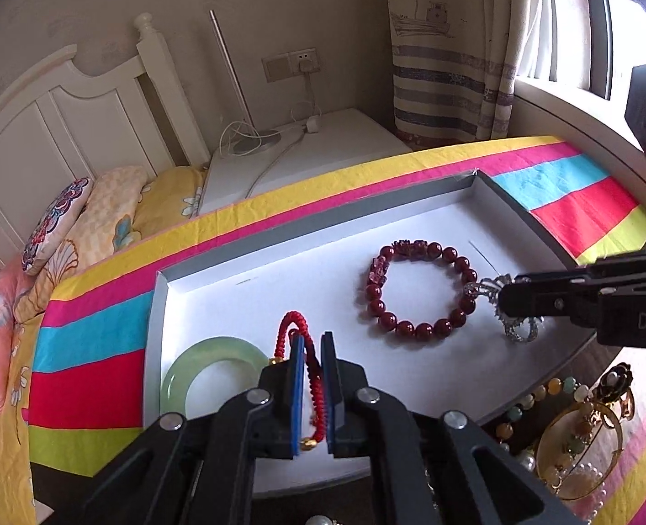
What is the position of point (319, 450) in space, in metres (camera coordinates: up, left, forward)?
(-0.097, 0.001, 0.122)

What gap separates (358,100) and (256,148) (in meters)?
0.41

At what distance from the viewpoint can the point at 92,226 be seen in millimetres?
545

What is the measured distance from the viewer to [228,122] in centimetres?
80.3

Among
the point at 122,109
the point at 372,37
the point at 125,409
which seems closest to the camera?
the point at 125,409

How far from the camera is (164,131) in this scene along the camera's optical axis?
2.422 ft

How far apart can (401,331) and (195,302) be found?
152 millimetres

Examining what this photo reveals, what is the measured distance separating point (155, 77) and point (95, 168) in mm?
394

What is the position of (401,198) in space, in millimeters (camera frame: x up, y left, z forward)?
(51, -63, 214)

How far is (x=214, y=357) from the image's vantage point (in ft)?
0.53

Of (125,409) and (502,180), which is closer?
(125,409)

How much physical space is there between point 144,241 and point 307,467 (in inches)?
11.75

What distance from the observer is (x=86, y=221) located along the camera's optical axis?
550 mm

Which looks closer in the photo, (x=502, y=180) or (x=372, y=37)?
(x=502, y=180)

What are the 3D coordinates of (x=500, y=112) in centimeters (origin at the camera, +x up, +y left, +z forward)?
(28.6, -33.7, 39.8)

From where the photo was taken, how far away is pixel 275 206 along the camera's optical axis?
0.28 meters

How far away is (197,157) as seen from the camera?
0.81 metres

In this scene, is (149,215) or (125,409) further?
(149,215)

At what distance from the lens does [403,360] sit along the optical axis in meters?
0.15

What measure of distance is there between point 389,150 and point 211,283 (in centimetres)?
55.2

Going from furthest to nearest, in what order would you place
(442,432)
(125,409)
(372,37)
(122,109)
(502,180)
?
1. (372,37)
2. (122,109)
3. (502,180)
4. (125,409)
5. (442,432)

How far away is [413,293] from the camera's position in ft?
0.58

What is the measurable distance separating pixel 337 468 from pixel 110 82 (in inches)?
40.41
